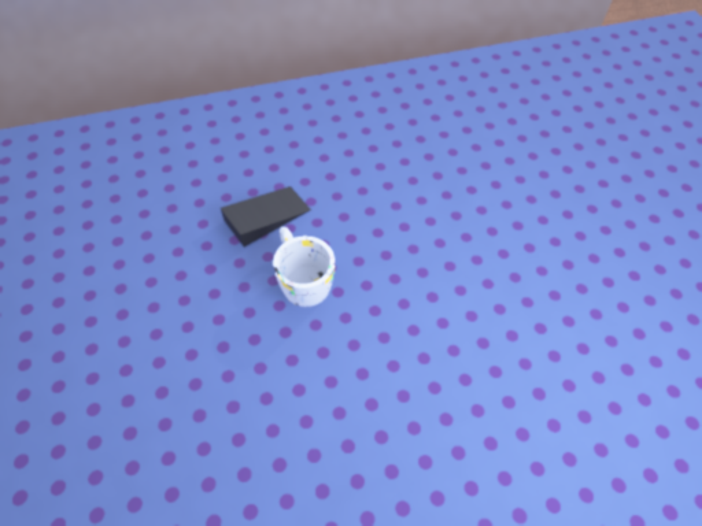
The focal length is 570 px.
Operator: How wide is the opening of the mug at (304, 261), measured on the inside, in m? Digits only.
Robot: 0.065
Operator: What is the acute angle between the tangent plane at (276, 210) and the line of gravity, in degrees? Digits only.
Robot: 74
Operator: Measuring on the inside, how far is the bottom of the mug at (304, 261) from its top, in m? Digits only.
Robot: 0.054
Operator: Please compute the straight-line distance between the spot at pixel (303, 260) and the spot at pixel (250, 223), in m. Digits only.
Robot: 0.092
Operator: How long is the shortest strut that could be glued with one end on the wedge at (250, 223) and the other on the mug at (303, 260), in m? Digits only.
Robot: 0.031
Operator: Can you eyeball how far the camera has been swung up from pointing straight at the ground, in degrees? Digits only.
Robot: 33
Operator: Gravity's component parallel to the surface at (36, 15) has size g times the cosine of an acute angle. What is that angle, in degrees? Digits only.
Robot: 0
